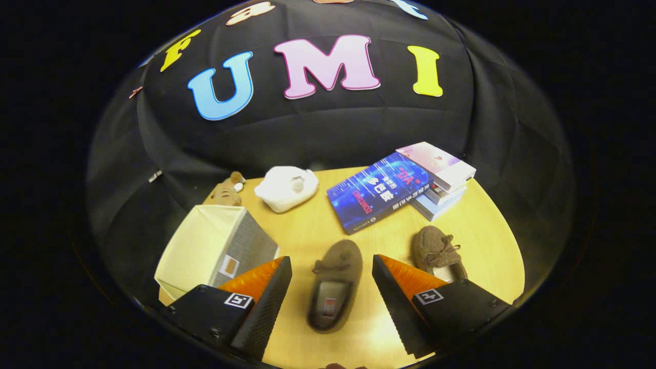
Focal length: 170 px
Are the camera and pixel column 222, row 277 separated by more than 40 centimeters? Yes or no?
No
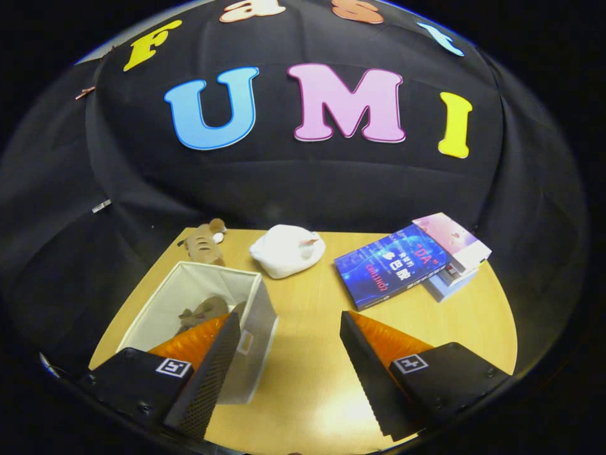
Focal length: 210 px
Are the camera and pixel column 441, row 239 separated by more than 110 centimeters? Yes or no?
No
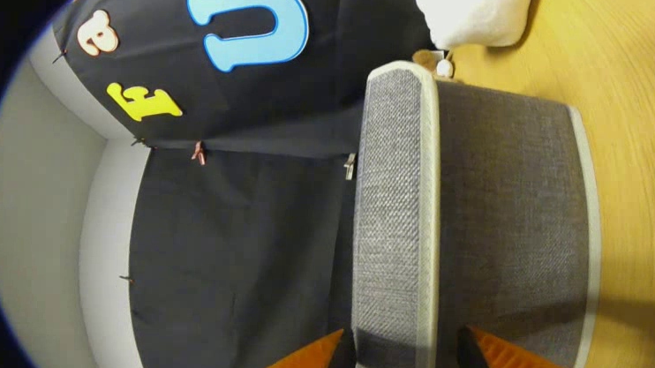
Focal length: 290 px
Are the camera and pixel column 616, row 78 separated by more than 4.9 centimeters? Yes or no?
Yes
